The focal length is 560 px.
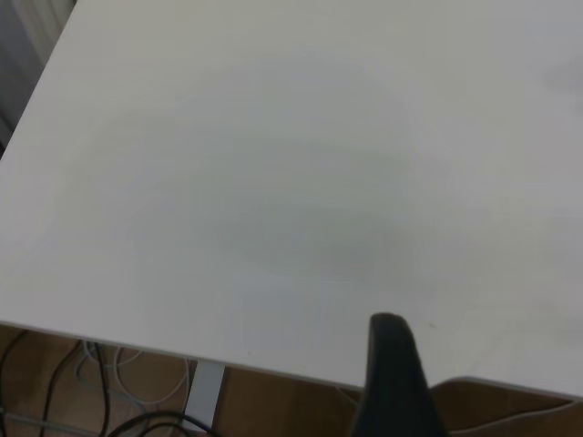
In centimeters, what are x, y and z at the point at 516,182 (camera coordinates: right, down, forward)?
(20.7, -4.0, 53.3)

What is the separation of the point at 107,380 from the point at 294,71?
0.883 metres

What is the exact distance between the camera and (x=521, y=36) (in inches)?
24.16

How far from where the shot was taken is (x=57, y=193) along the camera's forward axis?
0.510 meters

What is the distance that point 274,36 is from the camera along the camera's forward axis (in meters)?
0.603

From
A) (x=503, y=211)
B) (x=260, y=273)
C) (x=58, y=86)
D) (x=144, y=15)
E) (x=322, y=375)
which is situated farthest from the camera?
(x=144, y=15)

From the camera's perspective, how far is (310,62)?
58.9 centimetres

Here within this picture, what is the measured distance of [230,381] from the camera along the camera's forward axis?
1170mm

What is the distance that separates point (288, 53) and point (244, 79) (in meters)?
0.058

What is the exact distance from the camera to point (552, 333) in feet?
1.539

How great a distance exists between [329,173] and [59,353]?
939mm

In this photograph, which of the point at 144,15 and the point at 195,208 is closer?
the point at 195,208

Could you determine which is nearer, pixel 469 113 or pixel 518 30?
pixel 469 113

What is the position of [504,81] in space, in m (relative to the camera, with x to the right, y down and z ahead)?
(0.215, -0.150, 0.586)

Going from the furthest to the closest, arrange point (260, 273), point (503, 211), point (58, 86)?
point (58, 86)
point (503, 211)
point (260, 273)

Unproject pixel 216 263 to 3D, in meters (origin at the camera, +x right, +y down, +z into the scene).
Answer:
(-0.071, 0.034, 0.484)

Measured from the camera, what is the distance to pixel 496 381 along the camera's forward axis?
0.449 meters

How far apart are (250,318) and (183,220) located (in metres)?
0.110

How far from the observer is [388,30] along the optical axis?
0.612 metres

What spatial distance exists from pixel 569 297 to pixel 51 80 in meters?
0.531

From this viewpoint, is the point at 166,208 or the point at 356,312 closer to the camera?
the point at 356,312

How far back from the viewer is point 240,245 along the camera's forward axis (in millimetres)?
493

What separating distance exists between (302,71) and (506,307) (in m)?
0.307
